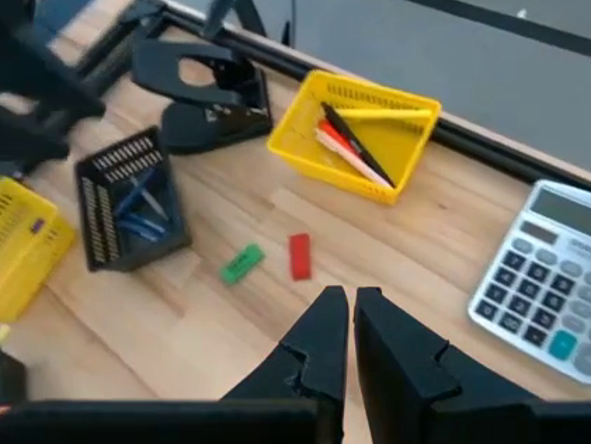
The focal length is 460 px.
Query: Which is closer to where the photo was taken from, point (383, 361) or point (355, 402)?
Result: Point (383, 361) is nearer the lens.
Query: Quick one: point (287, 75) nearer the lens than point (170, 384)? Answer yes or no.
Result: no
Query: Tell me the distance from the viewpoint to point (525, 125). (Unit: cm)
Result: Its depth is about 136.8 cm.
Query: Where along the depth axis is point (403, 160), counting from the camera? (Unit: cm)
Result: About 49.4 cm.
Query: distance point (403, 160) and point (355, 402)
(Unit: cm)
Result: Close to 25.4 cm.
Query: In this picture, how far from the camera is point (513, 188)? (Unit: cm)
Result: Roughly 45.6 cm from the viewpoint.
